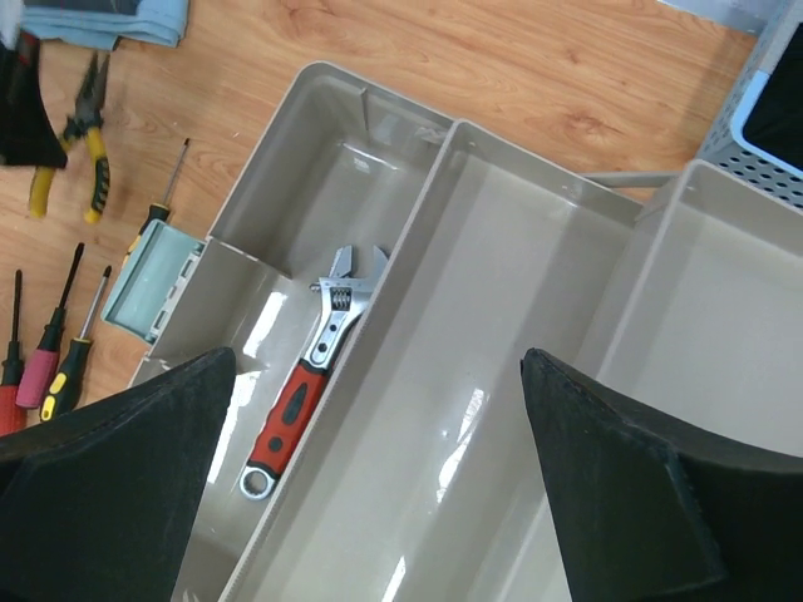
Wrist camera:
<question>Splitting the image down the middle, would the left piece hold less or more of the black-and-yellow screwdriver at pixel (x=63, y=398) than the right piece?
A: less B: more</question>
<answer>B</answer>
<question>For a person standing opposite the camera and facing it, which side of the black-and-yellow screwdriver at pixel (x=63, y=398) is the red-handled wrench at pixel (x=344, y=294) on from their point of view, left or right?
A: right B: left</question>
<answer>B</answer>
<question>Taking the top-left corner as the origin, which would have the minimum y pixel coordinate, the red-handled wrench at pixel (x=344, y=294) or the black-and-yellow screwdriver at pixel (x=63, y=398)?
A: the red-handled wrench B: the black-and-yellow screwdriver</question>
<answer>A</answer>
